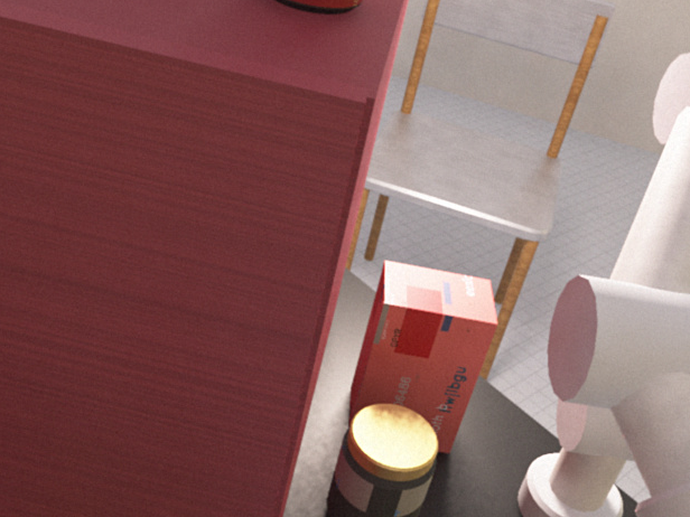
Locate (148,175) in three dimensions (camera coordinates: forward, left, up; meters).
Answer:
(0.367, 0.085, 0.036)

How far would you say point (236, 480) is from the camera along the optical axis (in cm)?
46.3

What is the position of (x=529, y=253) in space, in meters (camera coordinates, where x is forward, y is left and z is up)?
(1.814, -0.392, 0.011)

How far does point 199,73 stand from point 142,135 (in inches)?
1.58

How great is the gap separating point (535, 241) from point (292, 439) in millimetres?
1415

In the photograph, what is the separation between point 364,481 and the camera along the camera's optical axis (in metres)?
0.662

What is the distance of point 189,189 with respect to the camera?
1.206ft

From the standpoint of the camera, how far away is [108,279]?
40.1 centimetres

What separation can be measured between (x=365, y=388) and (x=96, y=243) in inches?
16.40

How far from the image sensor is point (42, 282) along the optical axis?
0.407 m

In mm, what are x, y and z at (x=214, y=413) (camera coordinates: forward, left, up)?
(438, 67, -80)

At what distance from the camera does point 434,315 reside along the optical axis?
2.348 ft

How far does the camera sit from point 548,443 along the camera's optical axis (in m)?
0.844

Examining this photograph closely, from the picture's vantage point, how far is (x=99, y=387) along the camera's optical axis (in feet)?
1.444

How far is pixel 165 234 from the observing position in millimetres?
382

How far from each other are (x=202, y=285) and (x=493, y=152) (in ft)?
5.690
